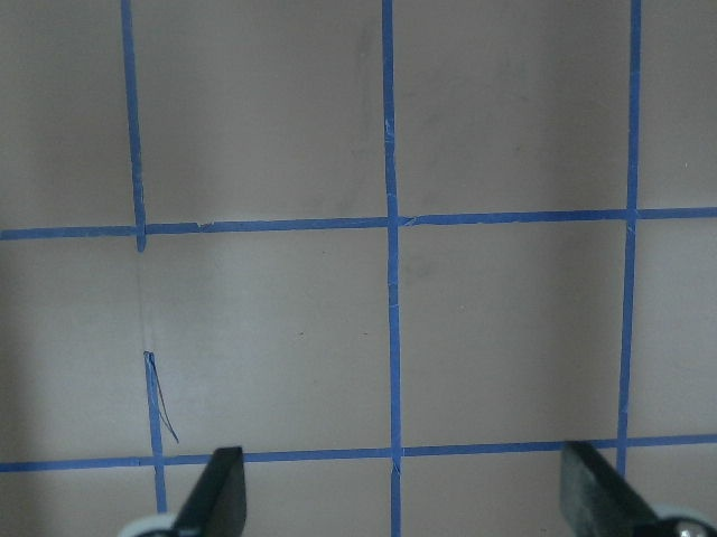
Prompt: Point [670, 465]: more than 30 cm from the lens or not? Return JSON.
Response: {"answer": true}

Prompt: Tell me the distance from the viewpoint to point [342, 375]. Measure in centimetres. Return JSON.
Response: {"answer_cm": 53.5}

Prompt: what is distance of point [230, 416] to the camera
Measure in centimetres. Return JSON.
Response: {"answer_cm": 53.8}

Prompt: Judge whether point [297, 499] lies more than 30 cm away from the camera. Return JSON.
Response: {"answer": true}

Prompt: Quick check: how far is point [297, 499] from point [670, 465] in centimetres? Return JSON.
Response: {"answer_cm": 40.0}

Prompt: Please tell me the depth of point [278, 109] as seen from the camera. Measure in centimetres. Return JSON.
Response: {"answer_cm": 49.9}

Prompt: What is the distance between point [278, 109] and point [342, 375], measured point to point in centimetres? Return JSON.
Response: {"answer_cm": 27.2}

